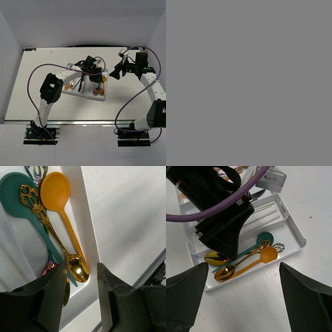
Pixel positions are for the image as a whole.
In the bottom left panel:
[request] What lateral offset separates the teal spoon @ (13, 197) from the gripper's fingertips?
[reply] From here, 0.069m to the left.
[request] Give the horizontal offset in the image from the fingertips to the orange spoon @ (66, 224).
[reply] 0.022m to the left, more or less.
[request] Find: distance between gripper tips and the gold spoon @ (53, 233).
[reply] Roughly 0.063m.
[request] Please report the distance between the lens and the teal spoon @ (13, 197).
[reply] 0.137m or so.
[request] If the end effector travels 0.03m straight along where it's pointed, does it stop short of the orange spoon @ (66, 224)?
[reply] yes
